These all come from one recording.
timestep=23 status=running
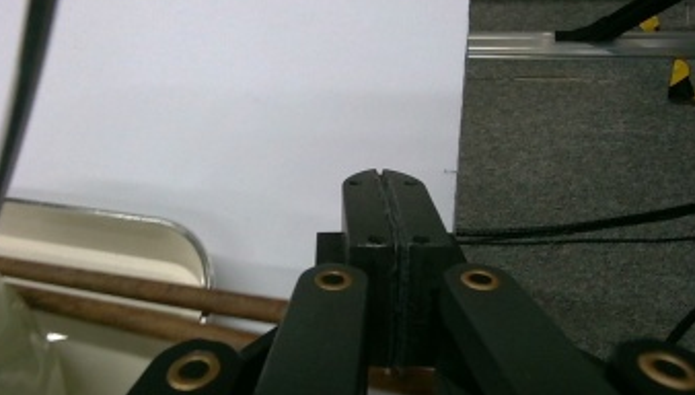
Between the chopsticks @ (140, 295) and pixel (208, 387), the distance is 84 mm.
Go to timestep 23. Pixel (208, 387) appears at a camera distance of 53 mm.
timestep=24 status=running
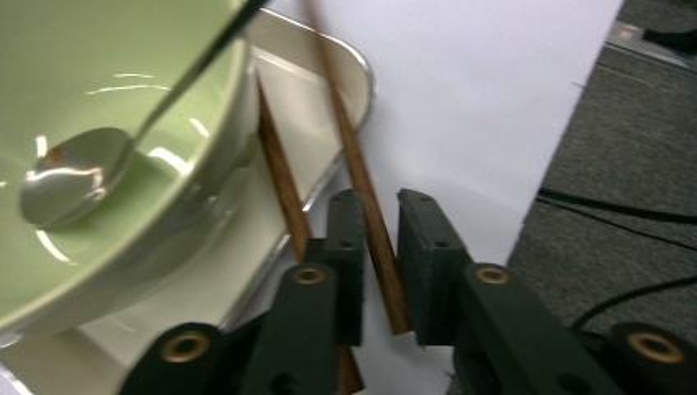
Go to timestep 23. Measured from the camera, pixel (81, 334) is 146 mm away.
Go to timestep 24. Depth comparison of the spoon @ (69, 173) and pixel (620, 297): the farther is pixel (620, 297).
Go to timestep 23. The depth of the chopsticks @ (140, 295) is 126 mm.
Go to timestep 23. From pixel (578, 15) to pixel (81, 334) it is 1241 mm.
